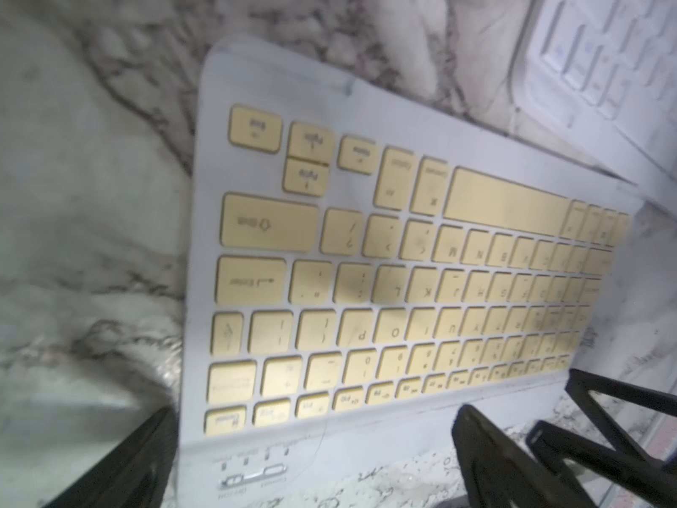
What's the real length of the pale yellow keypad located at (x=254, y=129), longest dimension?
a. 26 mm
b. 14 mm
b.
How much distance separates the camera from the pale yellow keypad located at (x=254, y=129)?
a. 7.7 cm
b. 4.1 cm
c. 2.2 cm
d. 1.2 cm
a.
